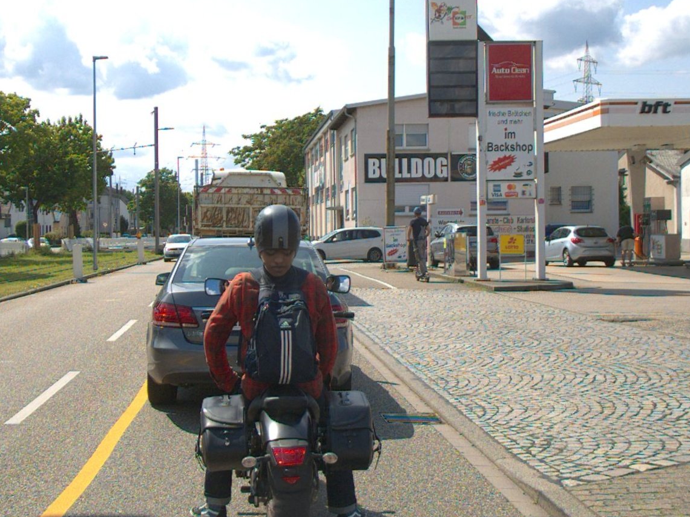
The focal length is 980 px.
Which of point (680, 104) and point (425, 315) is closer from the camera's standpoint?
point (425, 315)

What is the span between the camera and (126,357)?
12.0 meters

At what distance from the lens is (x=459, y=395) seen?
934 cm

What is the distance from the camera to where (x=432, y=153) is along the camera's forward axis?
50.1 metres

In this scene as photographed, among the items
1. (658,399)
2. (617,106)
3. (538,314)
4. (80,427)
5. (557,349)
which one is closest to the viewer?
(80,427)

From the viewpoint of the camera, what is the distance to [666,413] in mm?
8151

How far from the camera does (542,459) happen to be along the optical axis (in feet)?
22.1

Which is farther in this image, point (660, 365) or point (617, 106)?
point (617, 106)

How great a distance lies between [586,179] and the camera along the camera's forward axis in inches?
2416

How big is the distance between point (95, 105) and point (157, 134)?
2831 cm

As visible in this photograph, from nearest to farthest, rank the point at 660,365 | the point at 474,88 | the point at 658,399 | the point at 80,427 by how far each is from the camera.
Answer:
the point at 80,427, the point at 658,399, the point at 660,365, the point at 474,88

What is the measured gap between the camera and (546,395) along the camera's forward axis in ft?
30.2

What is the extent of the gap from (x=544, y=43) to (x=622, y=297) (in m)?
8.20

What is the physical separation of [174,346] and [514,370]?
4.44 meters

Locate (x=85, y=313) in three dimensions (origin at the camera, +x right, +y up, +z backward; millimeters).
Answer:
(-4940, -1006, -18348)

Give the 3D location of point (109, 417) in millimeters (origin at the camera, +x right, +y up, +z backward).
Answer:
(-1961, -1268, -8076)

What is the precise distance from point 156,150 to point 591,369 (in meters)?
61.1

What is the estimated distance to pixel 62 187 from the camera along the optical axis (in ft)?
237

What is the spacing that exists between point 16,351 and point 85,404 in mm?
4425

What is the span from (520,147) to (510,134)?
44 cm

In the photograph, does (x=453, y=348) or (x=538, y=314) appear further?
(x=538, y=314)

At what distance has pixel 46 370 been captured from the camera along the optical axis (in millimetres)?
10894

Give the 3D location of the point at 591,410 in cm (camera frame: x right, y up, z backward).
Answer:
(204, -120, -834)
